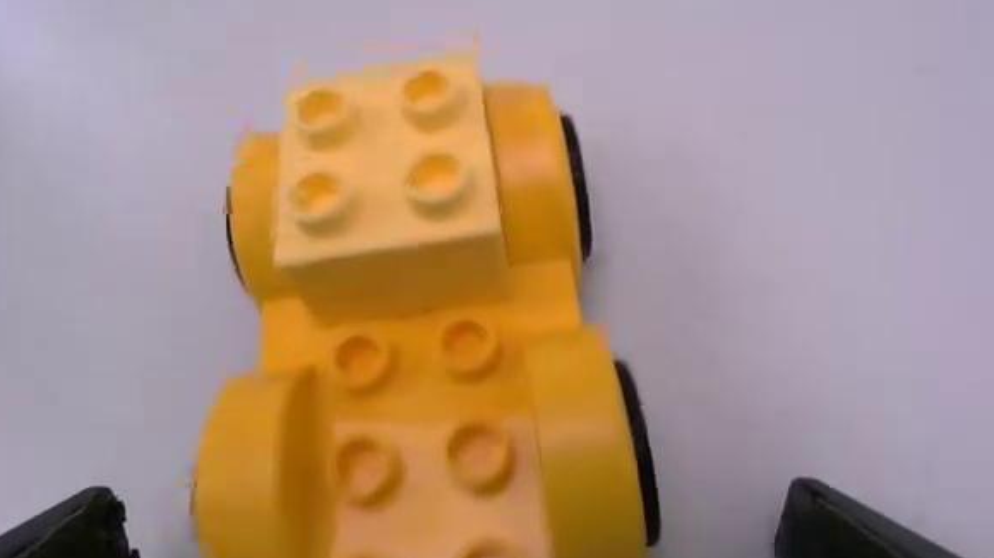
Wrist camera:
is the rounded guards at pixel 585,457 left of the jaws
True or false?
false
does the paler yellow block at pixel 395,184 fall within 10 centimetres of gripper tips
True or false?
true
